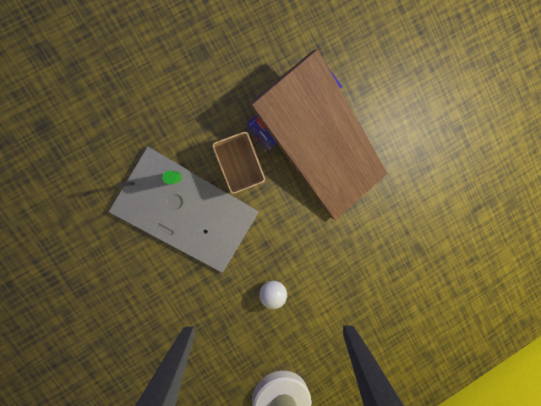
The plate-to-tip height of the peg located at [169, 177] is 2.1 in.
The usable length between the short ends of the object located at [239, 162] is 2.6 in.
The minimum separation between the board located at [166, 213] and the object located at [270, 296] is 2.3 in.
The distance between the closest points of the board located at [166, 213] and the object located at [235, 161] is 0.2 in.
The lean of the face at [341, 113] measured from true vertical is 74°.
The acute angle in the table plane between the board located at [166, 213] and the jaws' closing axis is 31°.
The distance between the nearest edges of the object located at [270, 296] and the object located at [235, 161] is 5.5 in.
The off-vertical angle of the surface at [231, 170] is 90°.
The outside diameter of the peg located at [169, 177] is 0.6 in.
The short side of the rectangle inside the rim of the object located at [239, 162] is 1.8 in.
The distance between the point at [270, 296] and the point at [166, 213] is 7.2 in.
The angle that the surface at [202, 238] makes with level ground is 0°.
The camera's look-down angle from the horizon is 80°.
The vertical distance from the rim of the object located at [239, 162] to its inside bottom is 1.9 in.
